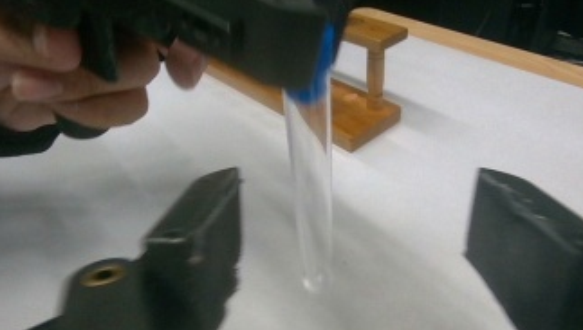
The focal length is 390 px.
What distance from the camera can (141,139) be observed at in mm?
368

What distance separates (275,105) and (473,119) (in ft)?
0.604

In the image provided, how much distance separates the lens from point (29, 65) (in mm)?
149

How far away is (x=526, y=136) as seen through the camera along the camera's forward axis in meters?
0.321

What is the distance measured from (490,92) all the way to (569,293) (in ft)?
1.190

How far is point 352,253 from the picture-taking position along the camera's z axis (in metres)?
0.243

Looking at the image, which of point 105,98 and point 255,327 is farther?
point 255,327

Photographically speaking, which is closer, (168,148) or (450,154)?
(450,154)

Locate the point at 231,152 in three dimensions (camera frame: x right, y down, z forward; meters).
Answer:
(-0.050, -0.011, 0.341)

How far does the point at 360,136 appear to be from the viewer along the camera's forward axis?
32.2 centimetres

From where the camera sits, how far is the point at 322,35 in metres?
0.096

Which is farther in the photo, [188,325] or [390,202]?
[390,202]

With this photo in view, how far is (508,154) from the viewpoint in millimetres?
304

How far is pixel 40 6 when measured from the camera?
0.113 metres

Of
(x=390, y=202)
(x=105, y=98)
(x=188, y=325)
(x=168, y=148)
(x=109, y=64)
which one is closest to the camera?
(x=188, y=325)

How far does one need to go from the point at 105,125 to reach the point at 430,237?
19.6 cm

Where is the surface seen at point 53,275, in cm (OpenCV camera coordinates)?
(-15.1, 7.0, 25.5)

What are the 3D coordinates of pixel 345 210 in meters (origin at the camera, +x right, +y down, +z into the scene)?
(0.039, 0.032, 0.274)

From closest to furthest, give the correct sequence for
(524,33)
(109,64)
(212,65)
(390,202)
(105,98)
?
(109,64) → (105,98) → (390,202) → (212,65) → (524,33)

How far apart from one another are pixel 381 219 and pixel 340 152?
8.2 cm

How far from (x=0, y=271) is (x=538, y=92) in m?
0.467

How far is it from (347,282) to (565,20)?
212.2 cm

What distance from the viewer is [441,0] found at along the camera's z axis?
1420 mm
